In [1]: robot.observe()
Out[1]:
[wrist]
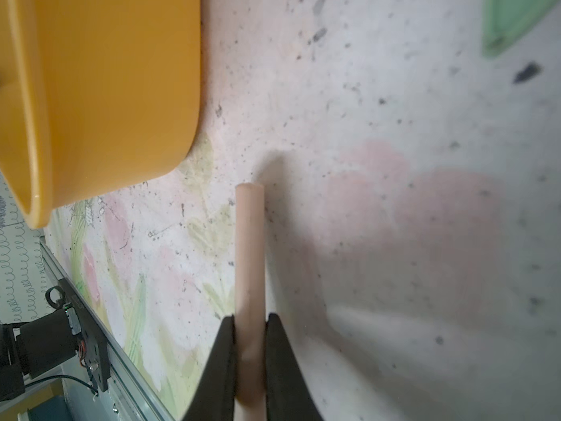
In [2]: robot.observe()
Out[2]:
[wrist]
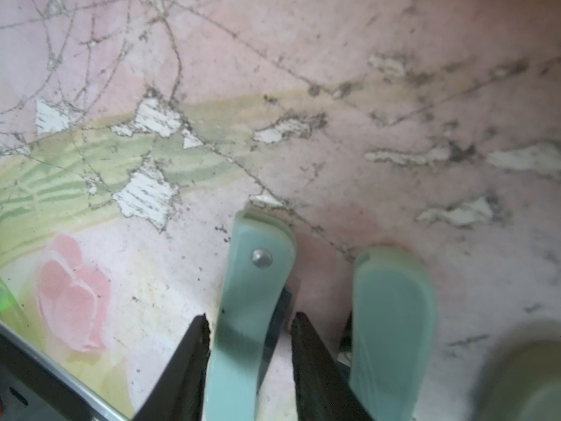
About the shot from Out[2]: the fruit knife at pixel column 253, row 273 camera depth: 8.8 cm
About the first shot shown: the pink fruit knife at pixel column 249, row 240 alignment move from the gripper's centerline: 0.0 cm to the right, 3.2 cm up
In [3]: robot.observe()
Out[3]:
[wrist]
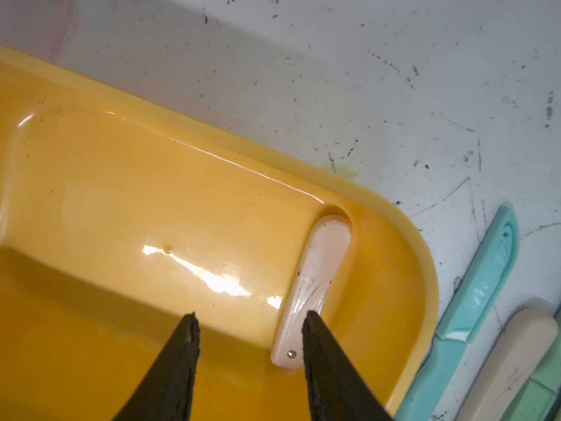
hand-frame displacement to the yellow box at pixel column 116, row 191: 8.3 cm to the left, 0.5 cm up, 8.4 cm forward
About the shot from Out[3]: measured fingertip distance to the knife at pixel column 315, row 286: 8.2 cm
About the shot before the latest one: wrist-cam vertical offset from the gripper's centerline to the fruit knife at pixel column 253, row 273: 2.2 cm up
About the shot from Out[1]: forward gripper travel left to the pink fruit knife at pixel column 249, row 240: 0.7 cm
